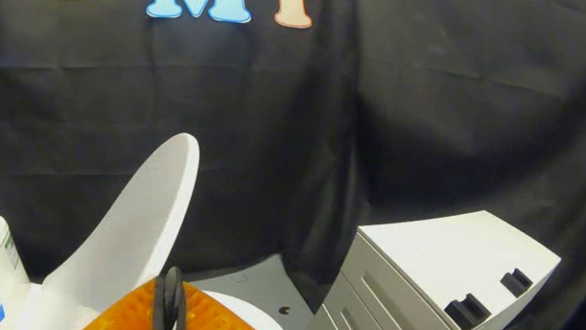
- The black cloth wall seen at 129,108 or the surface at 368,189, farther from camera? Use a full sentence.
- Depth comparison of the black cloth wall seen at 129,108 and the surface at 368,189: the farther is the surface at 368,189.
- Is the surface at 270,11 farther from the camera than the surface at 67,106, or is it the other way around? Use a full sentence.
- Checking the surface at 270,11 against the surface at 67,106, the farther from the camera turns out to be the surface at 270,11.
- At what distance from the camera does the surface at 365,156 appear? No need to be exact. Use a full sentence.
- The estimated depth of the surface at 365,156 from the camera is 1.26m.
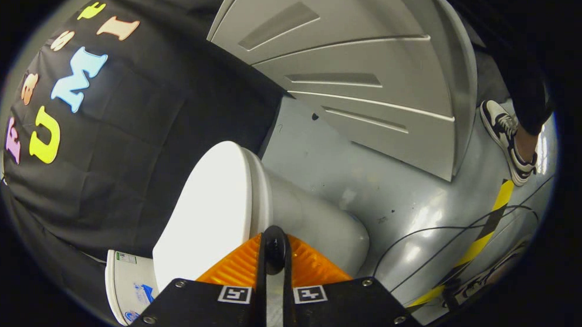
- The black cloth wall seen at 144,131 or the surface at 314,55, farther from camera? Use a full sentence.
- Depth comparison of the black cloth wall seen at 144,131 and the surface at 314,55: the farther is the black cloth wall seen at 144,131.
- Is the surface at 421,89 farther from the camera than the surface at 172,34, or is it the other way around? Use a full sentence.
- Checking the surface at 421,89 against the surface at 172,34, the farther from the camera turns out to be the surface at 172,34.
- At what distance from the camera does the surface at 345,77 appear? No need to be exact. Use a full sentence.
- The estimated depth of the surface at 345,77 from the camera is 0.22m.
